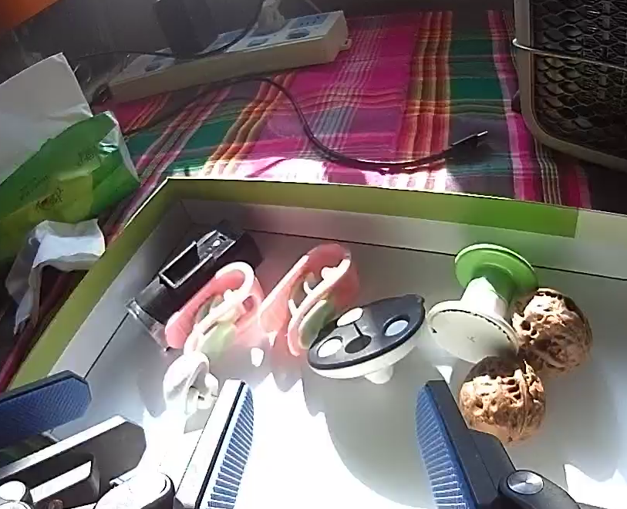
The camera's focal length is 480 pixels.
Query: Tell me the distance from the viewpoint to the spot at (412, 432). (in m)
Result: The spot at (412, 432) sits about 0.154 m away.
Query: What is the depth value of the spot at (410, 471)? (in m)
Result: It's roughly 0.144 m from the lens.
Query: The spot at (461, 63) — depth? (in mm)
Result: 337 mm from the camera.
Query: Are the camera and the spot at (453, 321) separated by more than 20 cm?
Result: no
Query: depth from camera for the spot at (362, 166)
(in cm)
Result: The depth is 26.7 cm.
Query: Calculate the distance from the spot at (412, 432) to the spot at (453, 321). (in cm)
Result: Straight line: 4.1 cm.
